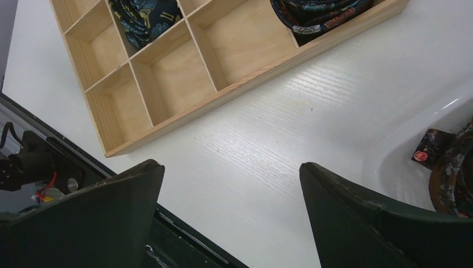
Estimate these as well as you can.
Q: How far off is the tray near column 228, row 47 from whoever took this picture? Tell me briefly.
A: Measured from the camera, the tray near column 228, row 47 is 34.2 centimetres away.
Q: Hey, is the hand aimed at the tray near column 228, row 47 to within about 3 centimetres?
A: No
